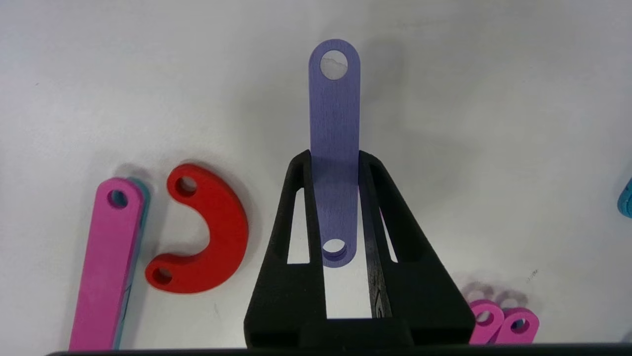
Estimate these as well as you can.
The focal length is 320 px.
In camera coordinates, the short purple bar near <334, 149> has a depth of 12.3 cm.
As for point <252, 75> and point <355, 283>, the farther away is point <355, 283>.
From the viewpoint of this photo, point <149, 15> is 13.4 cm away.
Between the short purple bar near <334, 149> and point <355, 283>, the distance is 8.3 cm.
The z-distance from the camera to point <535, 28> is 13.6 cm.
